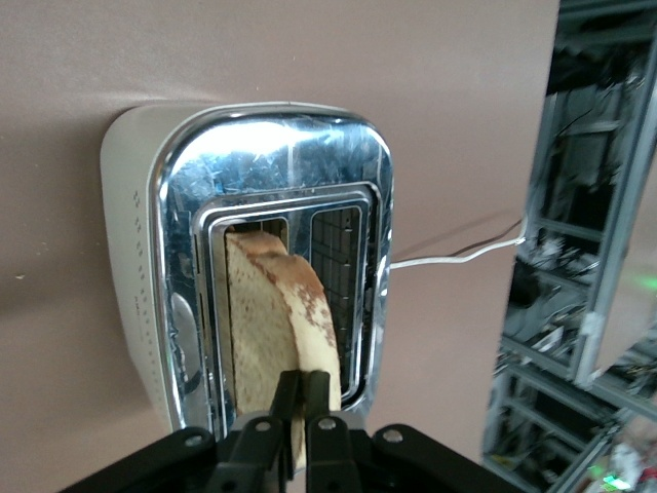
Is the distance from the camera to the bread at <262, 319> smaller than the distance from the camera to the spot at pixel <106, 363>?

Yes

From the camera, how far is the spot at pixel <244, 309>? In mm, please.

189 mm

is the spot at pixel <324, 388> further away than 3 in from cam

Yes

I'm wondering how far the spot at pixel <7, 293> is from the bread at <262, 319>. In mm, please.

246 mm

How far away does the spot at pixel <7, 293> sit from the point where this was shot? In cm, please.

29.7 cm

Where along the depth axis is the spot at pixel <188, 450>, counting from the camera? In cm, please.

10.4 cm

